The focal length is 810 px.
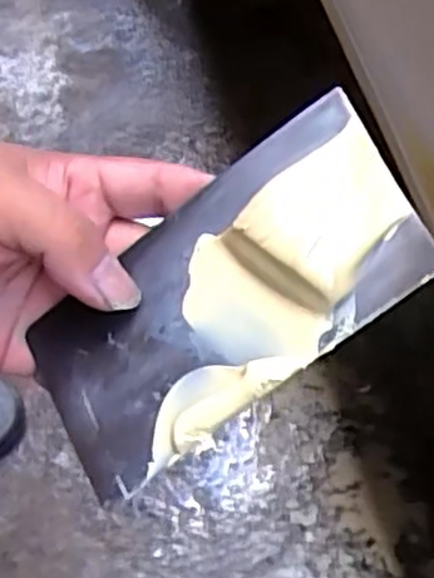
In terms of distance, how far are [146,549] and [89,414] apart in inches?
18.52

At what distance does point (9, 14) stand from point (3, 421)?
51.7 centimetres

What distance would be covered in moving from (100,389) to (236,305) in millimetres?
53

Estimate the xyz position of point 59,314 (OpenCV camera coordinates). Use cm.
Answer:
(-5.7, 0.9, 29.1)

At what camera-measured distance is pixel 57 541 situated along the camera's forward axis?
0.709 m

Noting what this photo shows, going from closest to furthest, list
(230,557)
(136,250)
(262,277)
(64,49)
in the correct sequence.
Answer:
1. (262,277)
2. (136,250)
3. (230,557)
4. (64,49)

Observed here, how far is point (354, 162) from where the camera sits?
25.9cm

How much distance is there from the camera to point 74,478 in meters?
0.733

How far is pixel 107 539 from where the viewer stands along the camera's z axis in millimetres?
708

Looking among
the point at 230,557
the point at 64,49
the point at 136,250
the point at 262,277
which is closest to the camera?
the point at 262,277

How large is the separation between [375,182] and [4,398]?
0.557 m

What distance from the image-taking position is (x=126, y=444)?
258mm

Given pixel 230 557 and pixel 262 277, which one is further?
pixel 230 557

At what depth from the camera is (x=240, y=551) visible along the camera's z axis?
70.0 cm

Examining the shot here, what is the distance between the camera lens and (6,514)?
2.361 ft

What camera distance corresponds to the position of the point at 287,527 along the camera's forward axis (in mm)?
710

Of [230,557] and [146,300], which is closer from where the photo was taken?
[146,300]

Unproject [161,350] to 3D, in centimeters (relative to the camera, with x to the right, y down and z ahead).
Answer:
(-1.8, 2.0, 26.6)

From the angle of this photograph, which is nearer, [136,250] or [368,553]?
[136,250]

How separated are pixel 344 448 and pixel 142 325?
503 millimetres

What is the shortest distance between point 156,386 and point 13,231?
6.7 cm

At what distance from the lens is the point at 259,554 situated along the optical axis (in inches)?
27.53

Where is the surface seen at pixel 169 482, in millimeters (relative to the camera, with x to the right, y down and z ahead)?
(-42, 169, 726)
